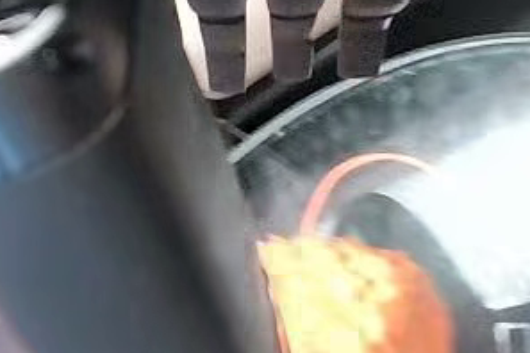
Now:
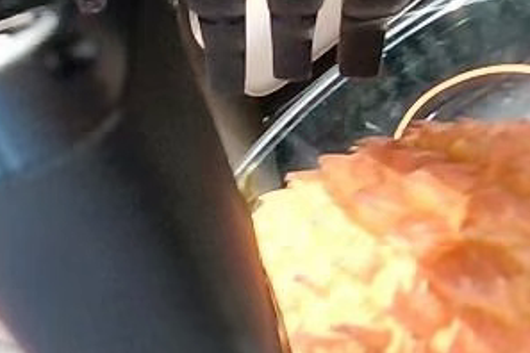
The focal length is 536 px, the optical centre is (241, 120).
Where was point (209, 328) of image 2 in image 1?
on the gripper
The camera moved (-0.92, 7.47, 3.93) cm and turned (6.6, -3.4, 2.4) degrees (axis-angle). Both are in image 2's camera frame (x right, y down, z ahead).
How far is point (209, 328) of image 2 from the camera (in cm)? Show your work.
Match in image 1: it moves with the camera, so can't triangulate
Depth by eye ~ 7.2 cm
